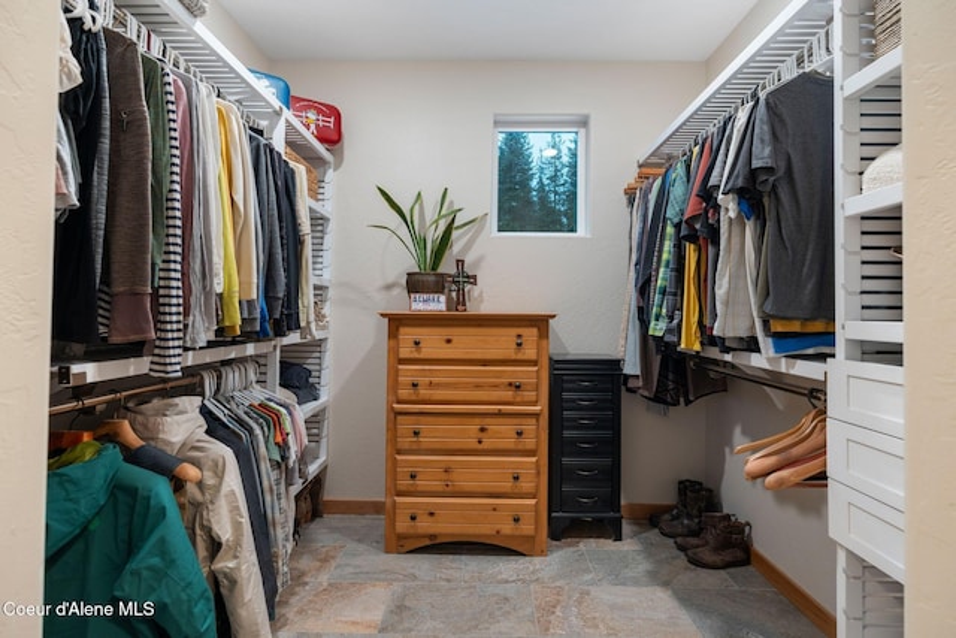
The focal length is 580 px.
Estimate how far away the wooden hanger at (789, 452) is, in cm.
162.5
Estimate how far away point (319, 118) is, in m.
3.311
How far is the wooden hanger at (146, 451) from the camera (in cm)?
164.7
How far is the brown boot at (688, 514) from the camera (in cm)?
312.9
